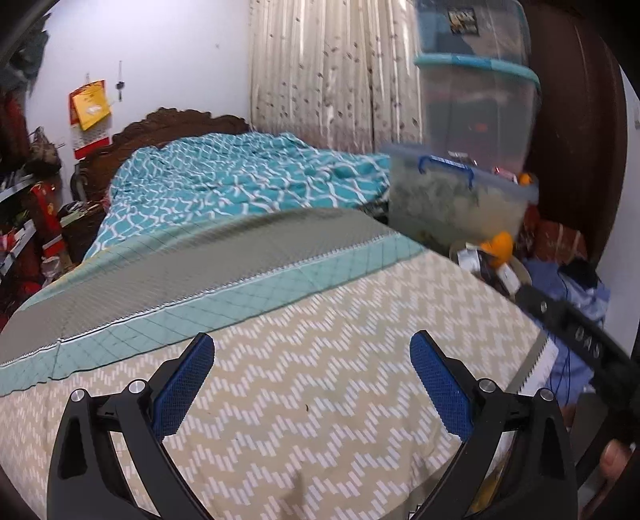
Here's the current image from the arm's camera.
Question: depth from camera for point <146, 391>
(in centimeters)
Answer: 5.9 centimeters

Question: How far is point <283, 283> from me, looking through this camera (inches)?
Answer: 14.6 inches

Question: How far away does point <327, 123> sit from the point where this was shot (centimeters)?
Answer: 150.1 centimeters

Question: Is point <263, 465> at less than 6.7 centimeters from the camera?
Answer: no

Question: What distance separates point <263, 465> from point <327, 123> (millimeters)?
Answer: 1801 millimeters

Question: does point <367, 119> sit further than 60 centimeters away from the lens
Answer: yes

